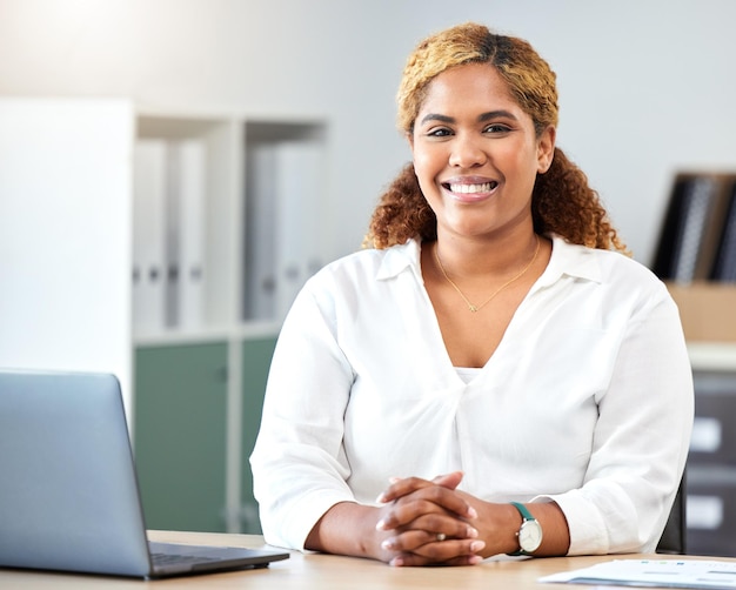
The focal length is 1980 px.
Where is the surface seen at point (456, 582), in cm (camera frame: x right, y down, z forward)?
(10, 31, 213)

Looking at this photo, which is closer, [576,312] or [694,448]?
[576,312]

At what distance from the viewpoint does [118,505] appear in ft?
6.65

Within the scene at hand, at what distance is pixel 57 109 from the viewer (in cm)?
525

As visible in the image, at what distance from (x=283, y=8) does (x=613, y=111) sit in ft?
3.70

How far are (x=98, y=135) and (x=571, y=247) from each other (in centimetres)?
251

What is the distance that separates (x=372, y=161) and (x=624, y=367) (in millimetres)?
3844

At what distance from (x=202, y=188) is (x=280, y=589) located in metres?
3.51

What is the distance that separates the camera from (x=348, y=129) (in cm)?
646

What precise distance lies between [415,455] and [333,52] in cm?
388

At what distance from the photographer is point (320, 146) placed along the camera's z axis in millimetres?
5961

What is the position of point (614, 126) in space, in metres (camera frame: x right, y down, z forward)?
(0.76, -0.52, 6.09)

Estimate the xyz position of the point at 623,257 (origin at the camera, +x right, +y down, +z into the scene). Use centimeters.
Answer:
(37, -5, 288)

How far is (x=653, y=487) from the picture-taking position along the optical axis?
2560 mm

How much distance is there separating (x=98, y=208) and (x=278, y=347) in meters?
2.41

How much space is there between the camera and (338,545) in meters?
2.42

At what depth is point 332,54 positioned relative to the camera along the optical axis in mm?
6446

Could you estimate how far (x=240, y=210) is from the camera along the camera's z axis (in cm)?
576

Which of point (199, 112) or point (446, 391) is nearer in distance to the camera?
point (446, 391)

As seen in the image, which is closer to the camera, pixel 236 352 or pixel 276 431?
pixel 276 431

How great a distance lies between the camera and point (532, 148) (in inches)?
113
